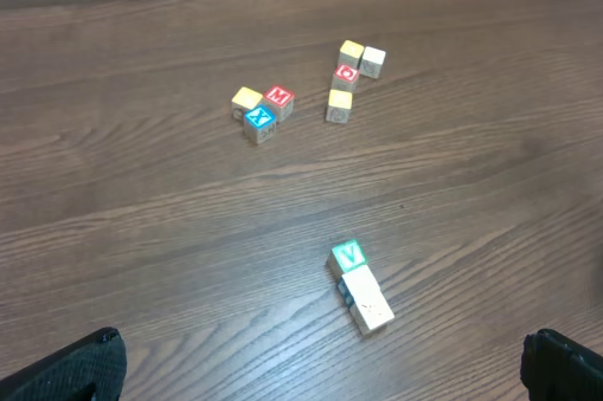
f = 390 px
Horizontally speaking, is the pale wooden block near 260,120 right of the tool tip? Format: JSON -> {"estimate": false}
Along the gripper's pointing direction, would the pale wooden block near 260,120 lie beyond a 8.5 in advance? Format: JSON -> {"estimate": true}
